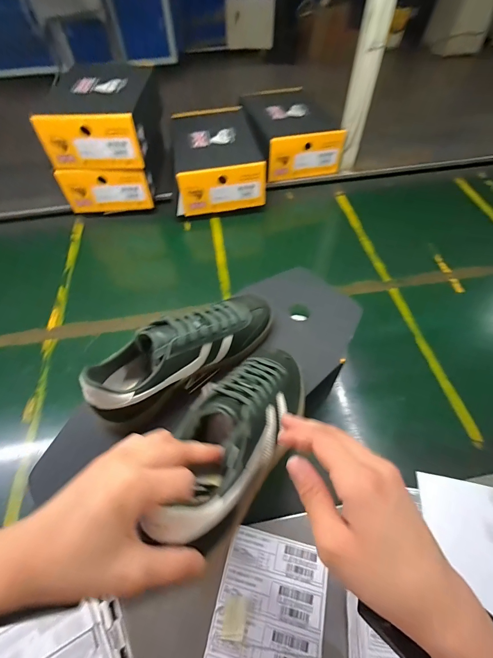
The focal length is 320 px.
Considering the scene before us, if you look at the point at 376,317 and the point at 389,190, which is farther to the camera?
the point at 389,190

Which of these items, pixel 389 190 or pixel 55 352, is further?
pixel 389 190

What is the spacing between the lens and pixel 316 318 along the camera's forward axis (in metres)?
0.490

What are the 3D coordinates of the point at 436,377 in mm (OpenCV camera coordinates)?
(328, 84, 551)

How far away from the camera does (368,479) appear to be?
20.2 cm

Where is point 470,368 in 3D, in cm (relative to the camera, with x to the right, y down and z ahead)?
(45.6, 8.1, 65.0)

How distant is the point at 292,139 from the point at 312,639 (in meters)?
0.912

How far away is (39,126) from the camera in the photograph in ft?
2.094

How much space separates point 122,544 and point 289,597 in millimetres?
277

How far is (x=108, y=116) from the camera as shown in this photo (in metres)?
0.624

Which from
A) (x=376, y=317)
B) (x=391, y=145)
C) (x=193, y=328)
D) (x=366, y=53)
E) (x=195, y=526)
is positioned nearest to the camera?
(x=195, y=526)

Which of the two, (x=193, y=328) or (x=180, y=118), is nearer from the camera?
(x=193, y=328)

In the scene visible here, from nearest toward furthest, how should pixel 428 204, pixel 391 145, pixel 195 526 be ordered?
pixel 195 526 < pixel 428 204 < pixel 391 145

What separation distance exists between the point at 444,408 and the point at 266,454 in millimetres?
385

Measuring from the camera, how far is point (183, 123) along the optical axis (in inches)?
32.47

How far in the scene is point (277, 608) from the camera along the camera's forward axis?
36.2 centimetres

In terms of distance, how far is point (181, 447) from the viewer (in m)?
0.253

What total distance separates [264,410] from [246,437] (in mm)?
44

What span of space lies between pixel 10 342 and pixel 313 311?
22.69 inches

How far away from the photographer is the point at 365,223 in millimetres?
829

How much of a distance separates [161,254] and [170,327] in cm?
63.6

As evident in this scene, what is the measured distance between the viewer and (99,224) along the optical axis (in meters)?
0.845

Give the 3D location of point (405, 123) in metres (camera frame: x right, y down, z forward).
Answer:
(0.607, -0.784, 1.221)
